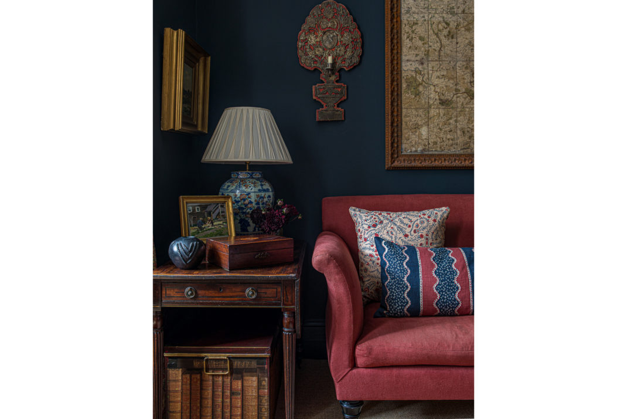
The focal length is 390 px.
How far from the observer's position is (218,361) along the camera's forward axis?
4.83 feet

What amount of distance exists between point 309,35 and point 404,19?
1.76 ft

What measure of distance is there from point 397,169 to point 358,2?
0.96m

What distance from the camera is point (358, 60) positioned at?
2.21 m

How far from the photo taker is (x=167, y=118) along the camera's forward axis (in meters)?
1.77

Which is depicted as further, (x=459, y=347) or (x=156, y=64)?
(x=156, y=64)

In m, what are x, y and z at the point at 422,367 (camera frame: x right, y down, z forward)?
(0.40, 0.58, 1.44)

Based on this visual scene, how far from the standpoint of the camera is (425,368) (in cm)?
144

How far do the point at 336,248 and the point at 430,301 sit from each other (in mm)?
448

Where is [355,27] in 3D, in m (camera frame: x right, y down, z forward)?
(0.23, -1.01, 2.20)

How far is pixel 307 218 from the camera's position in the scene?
230 centimetres

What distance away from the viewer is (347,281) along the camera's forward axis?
1426mm

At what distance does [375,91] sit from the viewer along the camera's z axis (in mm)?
2244

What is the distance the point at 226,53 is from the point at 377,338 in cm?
173

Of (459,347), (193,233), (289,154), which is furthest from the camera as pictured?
(289,154)

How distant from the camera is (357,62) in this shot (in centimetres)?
221

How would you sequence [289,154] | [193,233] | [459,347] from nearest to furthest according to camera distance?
[459,347] < [193,233] < [289,154]

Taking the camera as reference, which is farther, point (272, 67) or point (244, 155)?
point (272, 67)

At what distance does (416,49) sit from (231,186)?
1.29 m

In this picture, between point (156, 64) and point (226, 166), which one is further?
point (226, 166)

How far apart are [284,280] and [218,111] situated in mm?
1230

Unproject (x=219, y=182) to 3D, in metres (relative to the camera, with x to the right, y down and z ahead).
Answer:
(-0.55, -0.16, 2.29)

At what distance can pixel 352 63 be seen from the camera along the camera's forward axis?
221 cm
